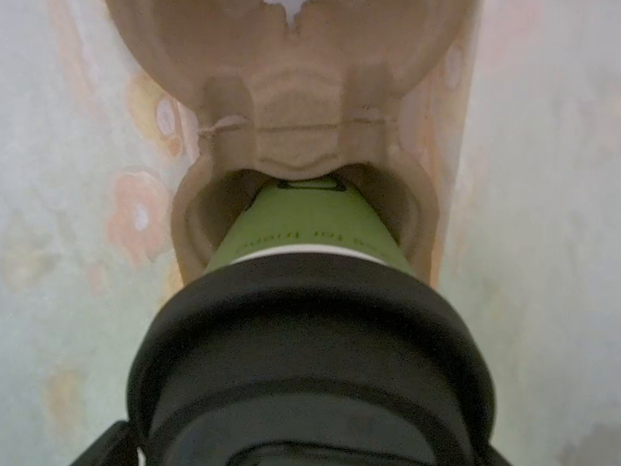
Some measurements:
Input: distance from camera to the point at 506,220? In millimeters, please. No need to be exact. Leave out the unit.
Output: 194
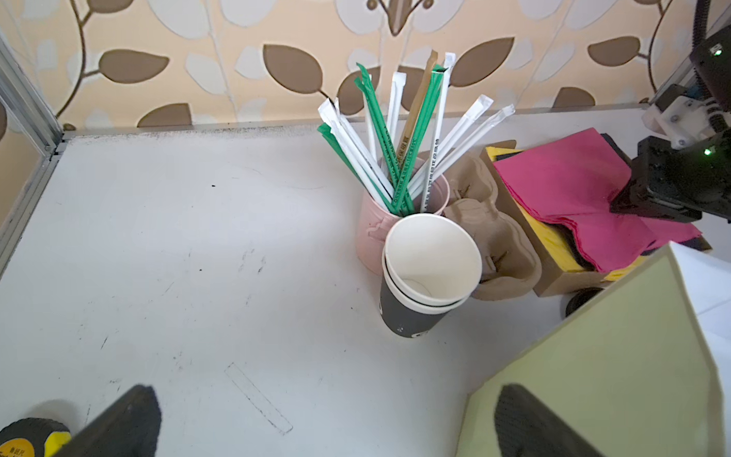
Input: distance from camera to the point at 43,223? In millimeters, please. No need to be exact. Leave out the unit.
Output: 429
